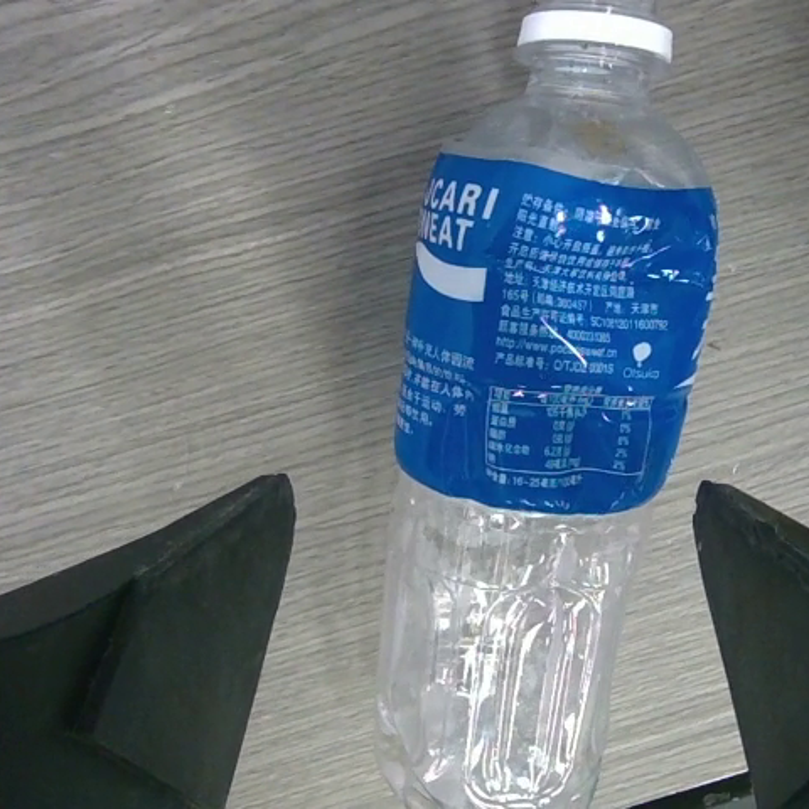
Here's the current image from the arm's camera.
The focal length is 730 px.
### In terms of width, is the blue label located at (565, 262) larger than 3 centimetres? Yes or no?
Yes

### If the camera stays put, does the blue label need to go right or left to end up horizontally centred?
Left

